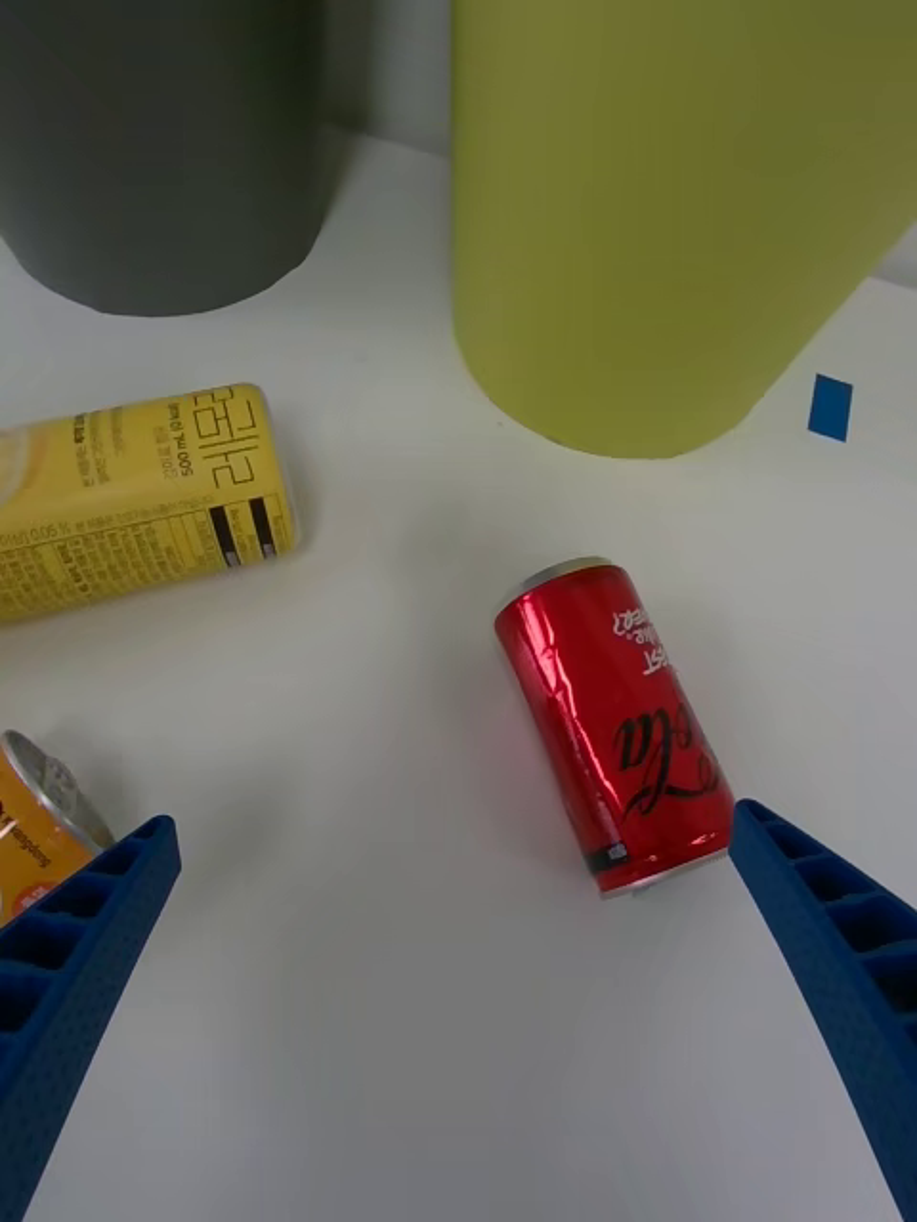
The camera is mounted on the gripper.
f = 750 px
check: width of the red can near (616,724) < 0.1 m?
yes
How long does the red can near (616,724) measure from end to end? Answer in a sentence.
It measures roughly 0.102 m.
